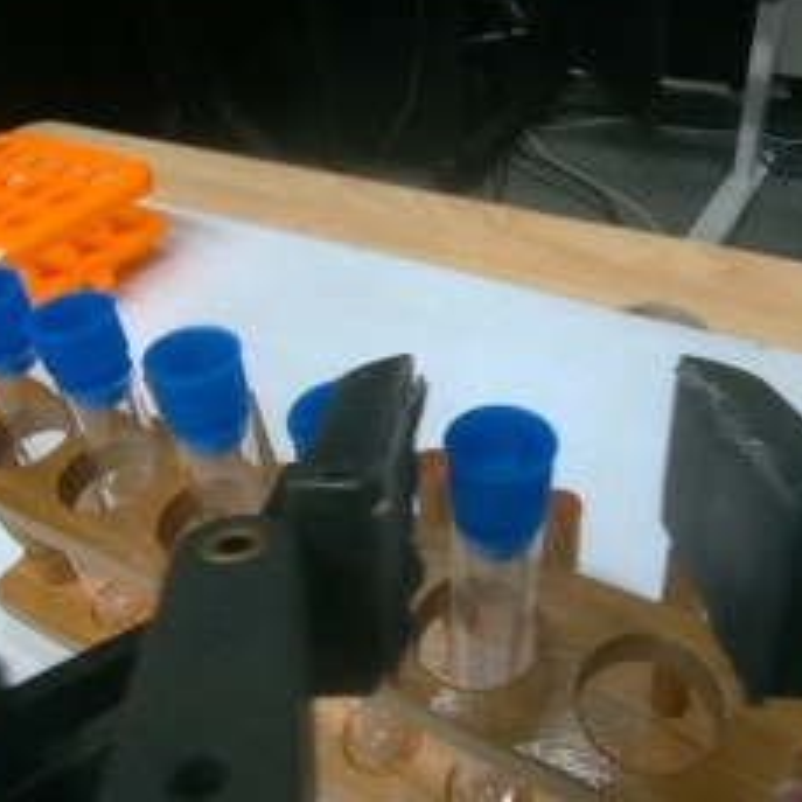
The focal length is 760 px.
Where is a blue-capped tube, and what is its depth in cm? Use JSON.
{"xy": [194, 358], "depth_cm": 13.2}
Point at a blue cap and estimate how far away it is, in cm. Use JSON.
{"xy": [499, 439], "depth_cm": 9.8}
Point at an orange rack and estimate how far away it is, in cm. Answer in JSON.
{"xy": [22, 201], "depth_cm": 35.4}
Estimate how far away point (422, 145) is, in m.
1.601
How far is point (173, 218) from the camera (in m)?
0.426
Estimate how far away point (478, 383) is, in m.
0.304
